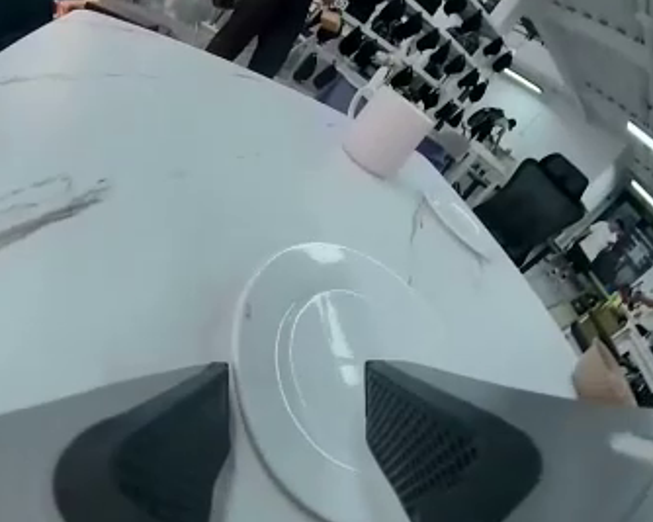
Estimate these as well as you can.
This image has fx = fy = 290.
distance from camera to the spot at column 548, row 169? Give it in metres. Format: JSON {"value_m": 1.65}
distance from camera to the spot at column 407, row 83? Give it in metres. Format: JSON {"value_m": 2.45}
distance from camera to the spot at column 190, row 34? Give it in metres. Format: JSON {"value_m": 2.07}
distance from camera to the spot at column 470, row 90? Give it in metres. Format: JSON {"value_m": 2.79}
distance from camera to the spot at column 298, row 456? Give it in metres. Format: JSON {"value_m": 0.11}
distance from camera to the spot at column 327, row 476? Give it in metres. Format: JSON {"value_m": 0.11}
